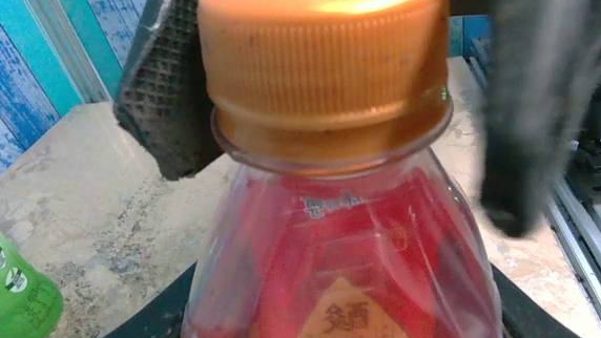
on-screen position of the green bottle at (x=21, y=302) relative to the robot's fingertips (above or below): below
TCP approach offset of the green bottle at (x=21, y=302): 6.1 in
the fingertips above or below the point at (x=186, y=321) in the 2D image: above
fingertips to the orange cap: 0.1 in left; 2.4 in up; 1.3 in back
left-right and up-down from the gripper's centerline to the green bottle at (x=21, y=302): 10.3 in left; 8.5 in down
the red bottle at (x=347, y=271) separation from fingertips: 1.9 in
